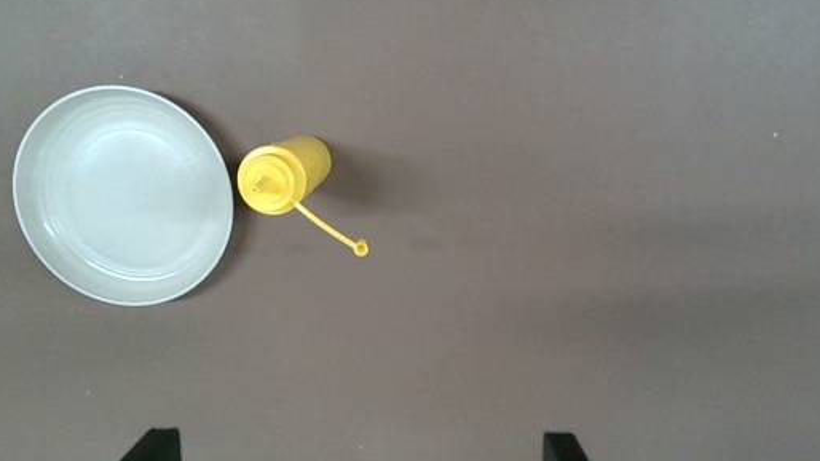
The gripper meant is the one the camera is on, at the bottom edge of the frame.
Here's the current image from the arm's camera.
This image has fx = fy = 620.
1. How far would my fingertips travel in a straight line to get to the yellow squeeze bottle seen at (278, 174)?
27.3 cm
